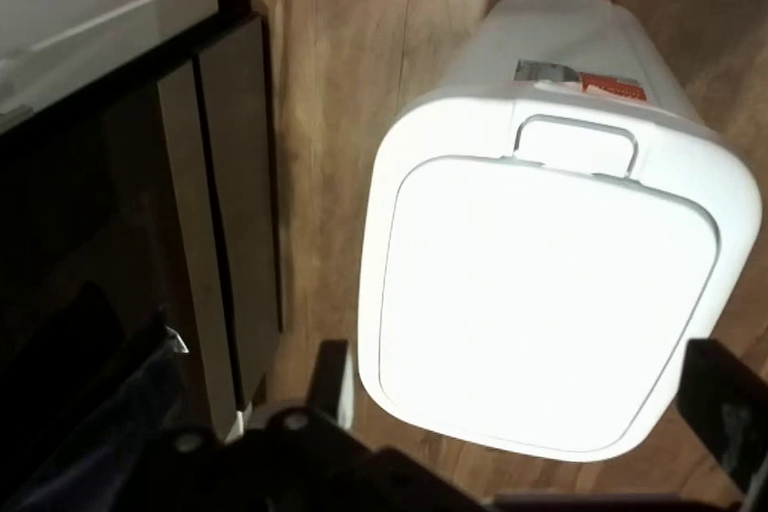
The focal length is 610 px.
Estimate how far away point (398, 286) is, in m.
0.56
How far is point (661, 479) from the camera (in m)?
1.54
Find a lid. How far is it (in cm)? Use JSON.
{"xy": [551, 263], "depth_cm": 51.0}
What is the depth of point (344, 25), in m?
1.01
